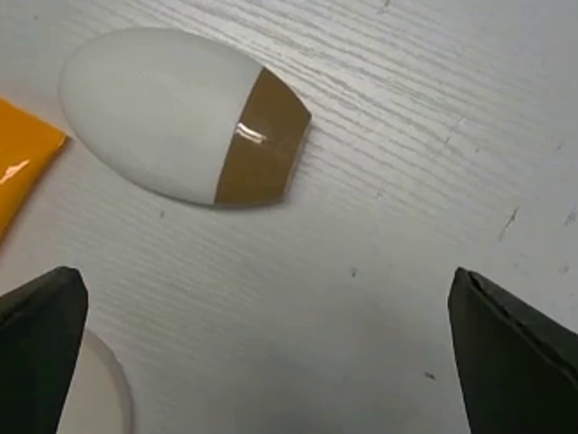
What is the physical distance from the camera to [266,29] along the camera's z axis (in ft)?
0.914

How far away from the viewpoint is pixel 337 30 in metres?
0.277

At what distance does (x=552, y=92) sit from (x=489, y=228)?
0.059 metres

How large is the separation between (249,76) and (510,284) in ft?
0.431

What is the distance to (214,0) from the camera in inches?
11.01

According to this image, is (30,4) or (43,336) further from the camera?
(30,4)

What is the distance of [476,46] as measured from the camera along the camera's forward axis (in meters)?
0.273

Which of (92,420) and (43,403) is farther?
(92,420)

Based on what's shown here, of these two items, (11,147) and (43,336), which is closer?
(43,336)

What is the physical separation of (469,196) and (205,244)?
0.108 metres

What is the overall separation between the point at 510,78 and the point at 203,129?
0.123 meters

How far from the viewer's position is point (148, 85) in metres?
0.261

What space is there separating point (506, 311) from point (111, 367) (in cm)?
20.3

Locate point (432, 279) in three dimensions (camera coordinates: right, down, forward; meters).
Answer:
(0.058, 0.025, 0.277)

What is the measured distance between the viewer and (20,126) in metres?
0.277

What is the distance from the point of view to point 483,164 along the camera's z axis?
0.274m

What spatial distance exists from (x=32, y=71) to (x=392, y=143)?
5.95 inches

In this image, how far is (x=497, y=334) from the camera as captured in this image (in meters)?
0.118

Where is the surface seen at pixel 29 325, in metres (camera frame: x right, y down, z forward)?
(-0.045, 0.019, 0.121)

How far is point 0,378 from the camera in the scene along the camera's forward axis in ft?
0.357

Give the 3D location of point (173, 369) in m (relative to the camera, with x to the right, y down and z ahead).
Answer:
(-0.047, 0.063, 0.285)
